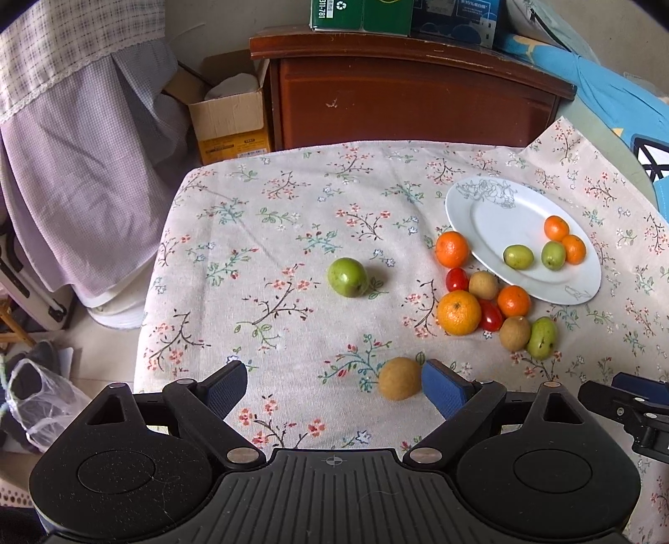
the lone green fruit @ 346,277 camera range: 23.4 cm
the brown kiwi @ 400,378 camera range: 18.4 cm
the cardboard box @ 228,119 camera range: 44.7 cm
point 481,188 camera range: 34.5 cm
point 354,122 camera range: 37.6 cm
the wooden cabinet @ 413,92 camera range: 34.6 cm
